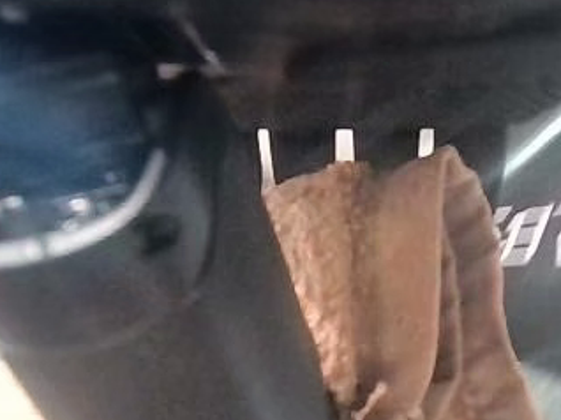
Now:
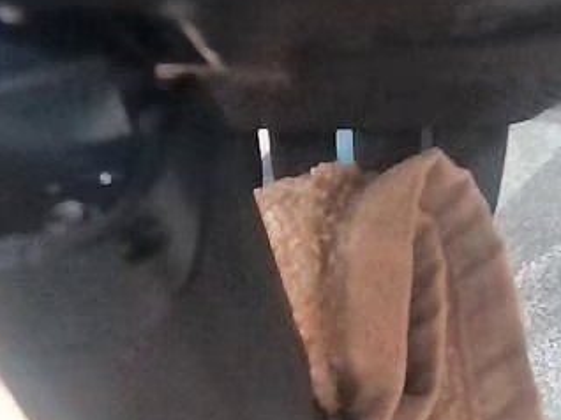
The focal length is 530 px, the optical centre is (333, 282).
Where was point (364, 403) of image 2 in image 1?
moved
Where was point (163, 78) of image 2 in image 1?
on the gripper
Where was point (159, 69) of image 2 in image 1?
on the gripper
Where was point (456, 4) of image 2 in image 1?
on the gripper
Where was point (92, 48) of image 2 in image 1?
on the gripper
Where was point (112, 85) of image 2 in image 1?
on the gripper
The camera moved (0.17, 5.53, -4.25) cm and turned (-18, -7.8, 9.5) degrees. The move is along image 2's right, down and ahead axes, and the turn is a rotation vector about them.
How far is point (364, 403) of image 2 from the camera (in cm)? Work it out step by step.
Same point in image 1: it moved, so can't triangulate
Estimated depth ≈ 8.6 cm
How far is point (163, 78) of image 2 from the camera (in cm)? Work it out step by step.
Same point in image 1: it moves with the camera, so can't triangulate
Estimated depth ≈ 5.1 cm
